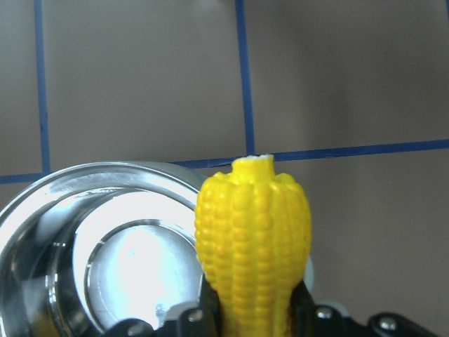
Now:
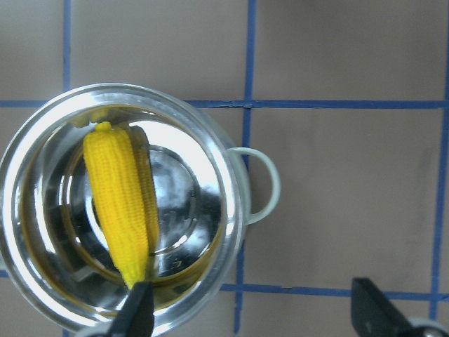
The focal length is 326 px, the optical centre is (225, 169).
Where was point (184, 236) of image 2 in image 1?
hidden
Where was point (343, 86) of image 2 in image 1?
[351, 133]
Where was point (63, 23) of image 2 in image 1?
[38, 88]
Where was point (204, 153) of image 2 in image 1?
hidden
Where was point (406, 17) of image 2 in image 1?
[408, 55]
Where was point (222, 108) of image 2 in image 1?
[222, 167]
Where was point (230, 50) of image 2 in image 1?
[225, 103]
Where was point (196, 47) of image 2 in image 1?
[187, 103]
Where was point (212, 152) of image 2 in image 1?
hidden
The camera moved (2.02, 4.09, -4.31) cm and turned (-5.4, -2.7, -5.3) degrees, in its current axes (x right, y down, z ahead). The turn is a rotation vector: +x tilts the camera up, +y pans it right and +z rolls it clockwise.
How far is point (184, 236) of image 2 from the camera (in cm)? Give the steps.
In image 1: hidden, so can't triangulate
Depth by eye ≈ 39.1 cm
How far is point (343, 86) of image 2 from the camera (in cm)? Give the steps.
In image 1: (351, 133)
Lens distortion: small
Corrected for the turn = (351, 133) rotated by (5.4, 2.7, 5.3) degrees = (375, 113)
Parallax in x = 375 − 343 = 32 px
Pixels from centre = 375 − 225 = 150 px
Depth = (focal length × move right − pixels from centre × move ahead) / parallax = (326 × 2.02 − 150 × (-4.31)) / 32 = (658.52 − (-646.5)) / 32 = 1305.02 / 32 = 40.8 cm
